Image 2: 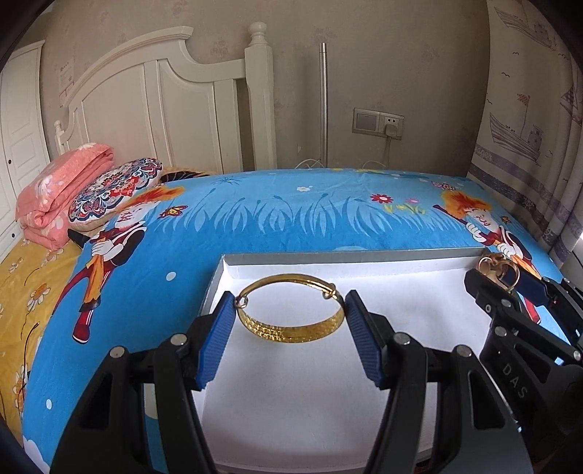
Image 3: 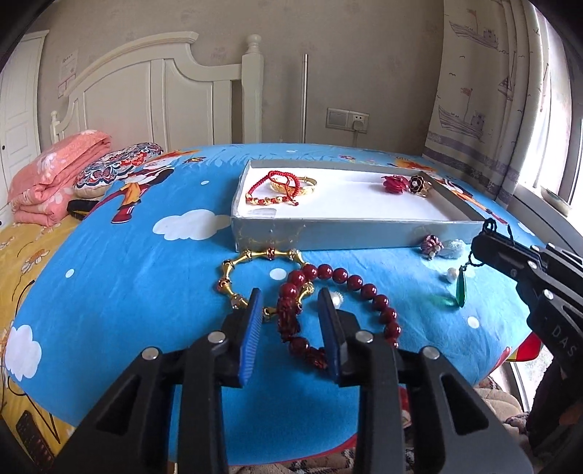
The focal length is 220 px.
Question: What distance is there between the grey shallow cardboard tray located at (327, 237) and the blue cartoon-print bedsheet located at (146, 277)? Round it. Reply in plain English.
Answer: Between the grey shallow cardboard tray located at (327, 237) and the blue cartoon-print bedsheet located at (146, 277), the distance is 15 cm.

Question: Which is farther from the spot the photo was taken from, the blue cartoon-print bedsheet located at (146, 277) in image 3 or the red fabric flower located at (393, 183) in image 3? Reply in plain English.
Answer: Given the blue cartoon-print bedsheet located at (146, 277) in image 3 and the red fabric flower located at (393, 183) in image 3, the farther one from the lens is the red fabric flower.

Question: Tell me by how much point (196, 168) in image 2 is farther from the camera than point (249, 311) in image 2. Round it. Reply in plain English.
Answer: The difference in camera distance, point (196, 168) in image 2 minus point (249, 311) in image 2, is 61 cm.

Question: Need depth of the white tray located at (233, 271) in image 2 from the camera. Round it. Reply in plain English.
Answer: Looking through the camera, the white tray located at (233, 271) in image 2 is about 20 cm away.

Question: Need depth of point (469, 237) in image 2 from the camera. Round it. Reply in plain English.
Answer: The scene depth at point (469, 237) in image 2 is 25 cm.

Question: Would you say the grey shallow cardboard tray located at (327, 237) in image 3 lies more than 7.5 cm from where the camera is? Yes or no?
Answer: yes

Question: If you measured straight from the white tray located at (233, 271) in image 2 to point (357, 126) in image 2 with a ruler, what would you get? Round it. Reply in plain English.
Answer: Between the white tray located at (233, 271) in image 2 and point (357, 126) in image 2, the distance is 66 cm.

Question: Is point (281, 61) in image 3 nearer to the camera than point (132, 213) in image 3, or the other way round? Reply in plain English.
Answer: Looking at point (132, 213) in image 3 and point (281, 61) in image 3, what sits nearer the lens is point (132, 213) in image 3.

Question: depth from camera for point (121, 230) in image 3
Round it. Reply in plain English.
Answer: The camera is separated from point (121, 230) in image 3 by 20 cm.

